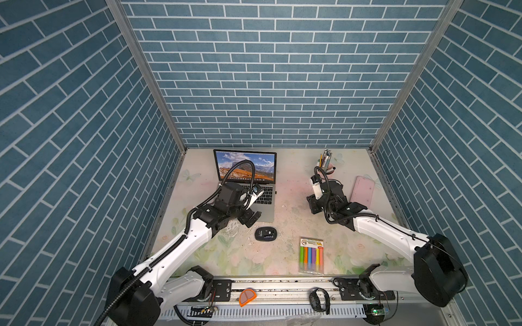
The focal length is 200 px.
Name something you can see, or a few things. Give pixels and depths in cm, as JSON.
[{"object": "orange tool on rail", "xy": [247, 295], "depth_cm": 71.4}, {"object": "white fabric butterfly decoration", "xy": [187, 176], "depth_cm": 109.9}, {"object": "black wristwatch on rail", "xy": [320, 294], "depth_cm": 74.8}]
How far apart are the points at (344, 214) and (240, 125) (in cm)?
76.3
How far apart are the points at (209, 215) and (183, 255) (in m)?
0.119
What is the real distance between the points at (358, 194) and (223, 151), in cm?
70.4
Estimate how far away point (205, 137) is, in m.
1.221
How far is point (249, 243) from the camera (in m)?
0.870
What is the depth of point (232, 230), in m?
0.909
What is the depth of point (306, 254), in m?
0.827
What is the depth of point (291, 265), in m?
0.815
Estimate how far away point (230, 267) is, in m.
0.807
